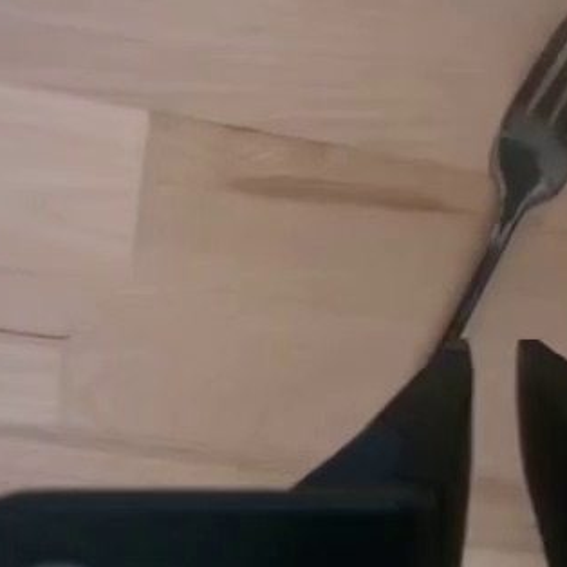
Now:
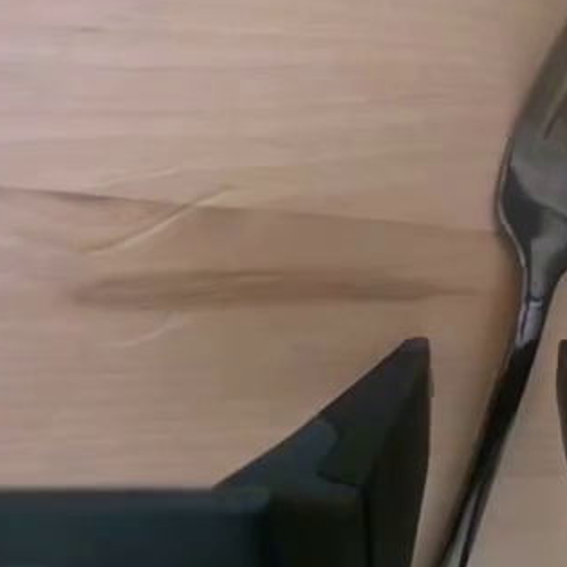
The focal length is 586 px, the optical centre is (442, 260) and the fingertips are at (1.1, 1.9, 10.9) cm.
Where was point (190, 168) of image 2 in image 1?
[300, 116]
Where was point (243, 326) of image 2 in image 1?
[322, 214]
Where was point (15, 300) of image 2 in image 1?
[201, 183]
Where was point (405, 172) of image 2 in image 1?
[433, 129]
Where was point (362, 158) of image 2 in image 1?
[406, 117]
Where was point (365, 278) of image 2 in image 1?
[399, 194]
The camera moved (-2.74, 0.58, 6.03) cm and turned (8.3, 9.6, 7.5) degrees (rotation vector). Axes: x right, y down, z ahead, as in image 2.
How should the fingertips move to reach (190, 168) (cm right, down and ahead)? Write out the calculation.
In image 1: (300, 116)
Lens distortion: small
Corrected for the turn = (300, 116) rotated by (-8.3, -9.6, -7.5) degrees = (182, 225)
Parallax in y = 225 - 168 = 57 px
Pixels from centre = 225 - 260 = -35 px
Depth = (focal length * move down - pixels from centre * move ahead) / parallax = (586 * 0.58 - (-35) * 6.03) / 57 = (339.88 - (-211.05)) / 57 = 550.93 / 57 = 9.7 cm
Right of the camera = (x - centre x) * depth / focal length = (190 - 442) * 9.7 / 586 = -4.2 cm
Down from the camera = (y - centre y) * depth / focal length = (168 - 260) * 9.7 / 586 = -1.5 cm
From the fingertips = (right, down, depth) - fingertips = (-4.2, -1.5, 9.7) - (1.1, 1.9, 10.9) = (-5.3, -3.4, -1.2) cm
Between the fingers? no
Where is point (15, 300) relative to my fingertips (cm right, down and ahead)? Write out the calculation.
In image 1: (201, 183)
Lens distortion: small
Corrected for the turn = (201, 183) rotated by (-8.3, -9.6, -7.5) degrees = (75, 307)
Parallax in x = 75 - 15 = 60 px
Pixels from centre = 75 - 442 = -367 px
Depth = (focal length * move right - pixels from centre * move ahead) / parallax = (586 * (-2.74) - (-367) * 6.03) / 60 = (-1605.64 - (-2213.01)) / 60 = 607.37 / 60 = 10.1 cm
Right of the camera = (x - centre x) * depth / focal length = (15 - 442) * 10.1 / 586 = -7.4 cm
Down from the camera = (y - centre y) * depth / focal length = (300 - 260) * 10.1 / 586 = 0.7 cm
From the fingertips = (right, down, depth) - fingertips = (-7.4, 0.7, 10.1) - (1.1, 1.9, 10.9) = (-8.5, -1.2, -0.8) cm
Between the fingers? no
